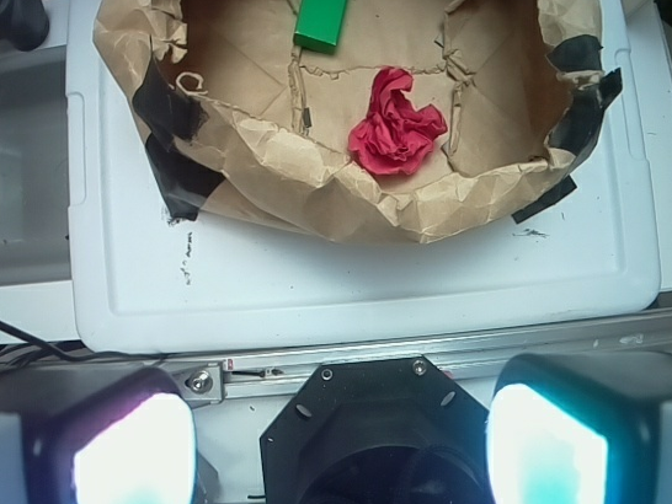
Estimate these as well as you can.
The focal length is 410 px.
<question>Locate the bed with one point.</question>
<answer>bed not found</answer>
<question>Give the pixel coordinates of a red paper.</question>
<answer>396,123</answer>
